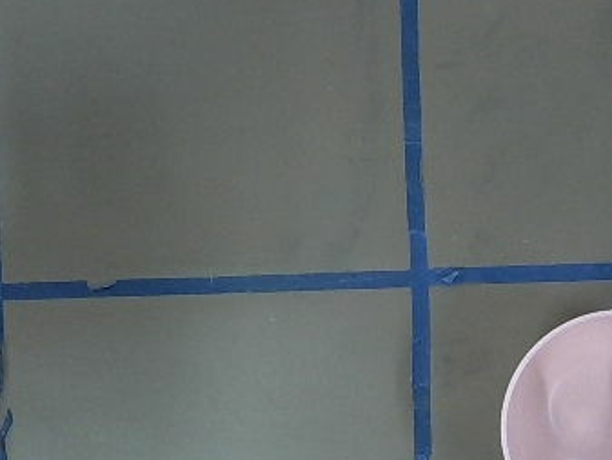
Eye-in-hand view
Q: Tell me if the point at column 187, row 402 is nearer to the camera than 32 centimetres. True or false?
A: false
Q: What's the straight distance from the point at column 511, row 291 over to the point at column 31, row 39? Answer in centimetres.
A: The actual distance between the point at column 511, row 291 and the point at column 31, row 39 is close to 30.5 centimetres.
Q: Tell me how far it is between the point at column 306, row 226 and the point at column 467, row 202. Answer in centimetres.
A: As the crow flies, the point at column 306, row 226 to the point at column 467, row 202 is 9.2 centimetres.
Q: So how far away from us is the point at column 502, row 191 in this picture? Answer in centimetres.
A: The point at column 502, row 191 has a depth from the camera of 46.6 centimetres.
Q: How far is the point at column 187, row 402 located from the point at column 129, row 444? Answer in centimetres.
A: A string stretched from the point at column 187, row 402 to the point at column 129, row 444 would measure 4.1 centimetres.
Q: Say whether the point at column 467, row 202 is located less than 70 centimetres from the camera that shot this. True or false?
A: true
